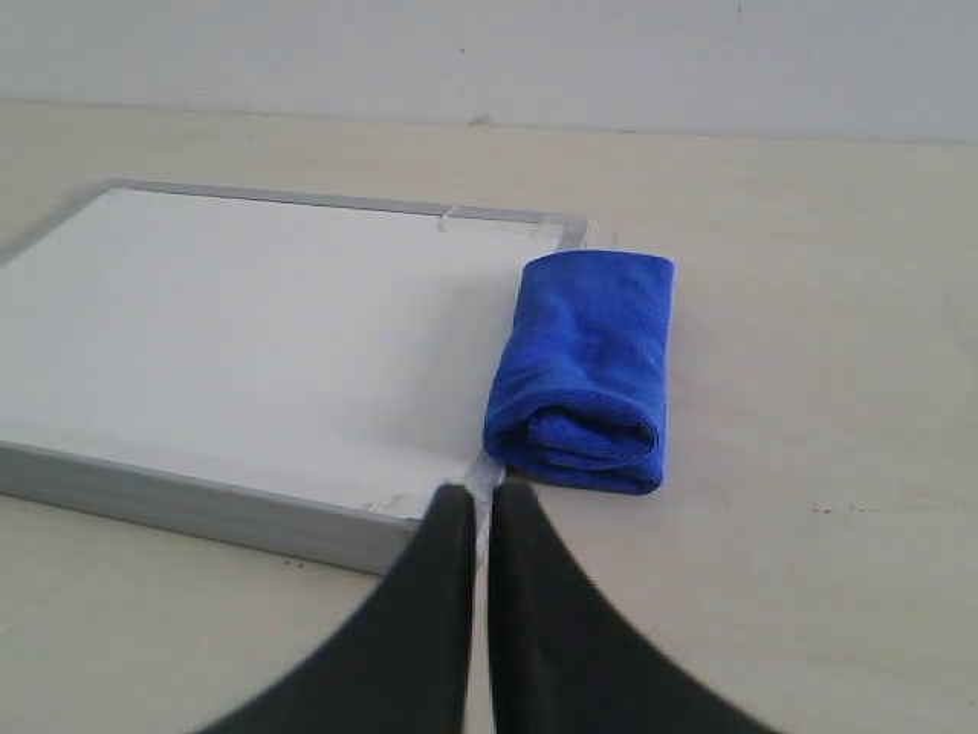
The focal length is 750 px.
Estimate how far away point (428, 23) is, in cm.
64.5
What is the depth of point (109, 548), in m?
0.33
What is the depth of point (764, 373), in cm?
39.0
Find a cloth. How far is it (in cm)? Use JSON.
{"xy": [575, 413], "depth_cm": 32.8}
